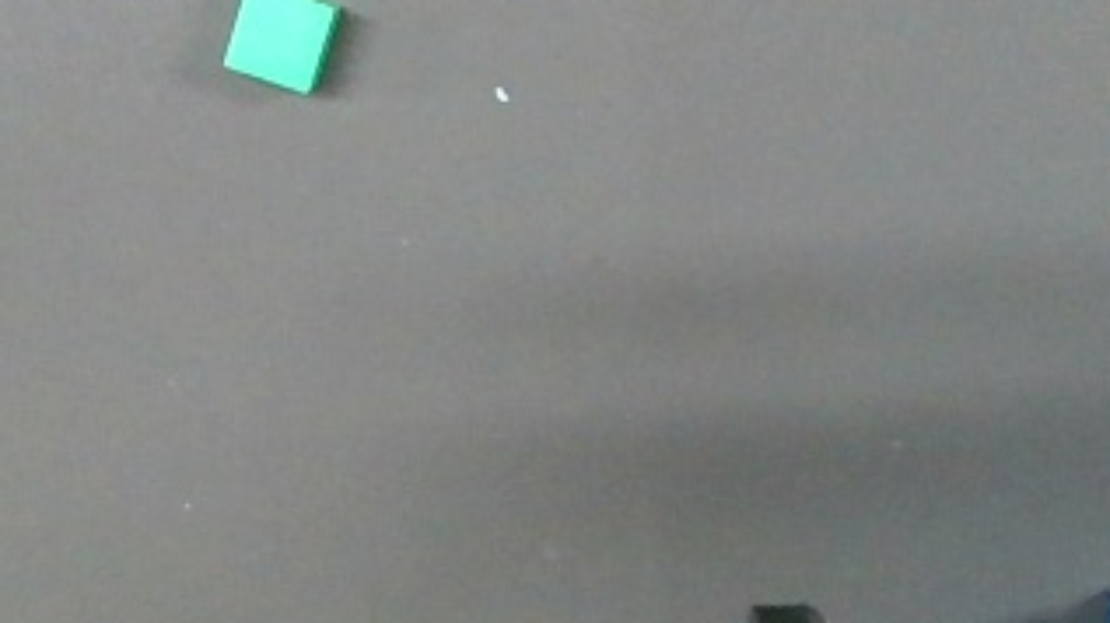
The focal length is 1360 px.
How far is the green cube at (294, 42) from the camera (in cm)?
54.4
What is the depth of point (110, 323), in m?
0.58
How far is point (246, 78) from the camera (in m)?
0.56
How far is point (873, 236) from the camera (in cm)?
57.3
